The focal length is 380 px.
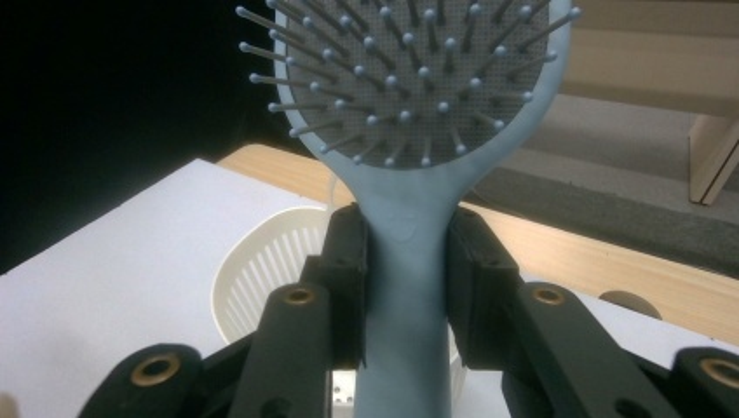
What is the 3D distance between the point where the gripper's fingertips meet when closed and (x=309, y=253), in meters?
0.196

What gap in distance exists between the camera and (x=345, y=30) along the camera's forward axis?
82 millimetres

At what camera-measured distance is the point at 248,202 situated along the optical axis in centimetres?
46.9

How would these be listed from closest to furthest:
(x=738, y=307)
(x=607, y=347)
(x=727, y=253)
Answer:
(x=607, y=347), (x=738, y=307), (x=727, y=253)

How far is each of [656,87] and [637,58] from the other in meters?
0.127

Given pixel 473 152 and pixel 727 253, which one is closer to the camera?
pixel 473 152

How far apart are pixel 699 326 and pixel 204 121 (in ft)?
3.560

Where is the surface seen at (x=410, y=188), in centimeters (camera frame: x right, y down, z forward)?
(1.0, -0.5, 8.9)

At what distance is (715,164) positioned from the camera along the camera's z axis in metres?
1.347

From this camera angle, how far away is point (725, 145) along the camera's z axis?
4.291ft

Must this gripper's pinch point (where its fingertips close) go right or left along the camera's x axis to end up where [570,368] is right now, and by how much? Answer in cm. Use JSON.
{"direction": "right", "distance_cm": 1.9}

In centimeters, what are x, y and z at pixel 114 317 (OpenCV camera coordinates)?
(-23.2, 10.0, 34.3)

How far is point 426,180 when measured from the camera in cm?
8.8

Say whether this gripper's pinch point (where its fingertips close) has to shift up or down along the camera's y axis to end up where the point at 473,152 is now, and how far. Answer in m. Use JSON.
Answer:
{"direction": "up", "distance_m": 0.019}

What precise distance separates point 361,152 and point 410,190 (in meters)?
0.014

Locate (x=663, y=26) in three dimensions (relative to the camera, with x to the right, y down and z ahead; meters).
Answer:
(0.958, -0.592, 1.224)

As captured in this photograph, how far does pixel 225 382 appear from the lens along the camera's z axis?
0.064 meters

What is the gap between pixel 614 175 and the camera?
5.307 feet

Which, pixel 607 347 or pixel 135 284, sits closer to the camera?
pixel 607 347

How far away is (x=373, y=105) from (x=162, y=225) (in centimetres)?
43.6

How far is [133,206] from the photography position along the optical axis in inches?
18.81

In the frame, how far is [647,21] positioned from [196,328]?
1580mm

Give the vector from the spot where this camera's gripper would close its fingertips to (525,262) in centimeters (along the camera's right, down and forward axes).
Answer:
(15.1, 4.8, 27.4)

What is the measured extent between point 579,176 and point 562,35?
70.29 inches

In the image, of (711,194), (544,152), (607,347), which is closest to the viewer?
(607,347)

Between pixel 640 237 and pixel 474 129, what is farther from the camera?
pixel 640 237

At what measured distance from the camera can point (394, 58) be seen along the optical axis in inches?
3.25
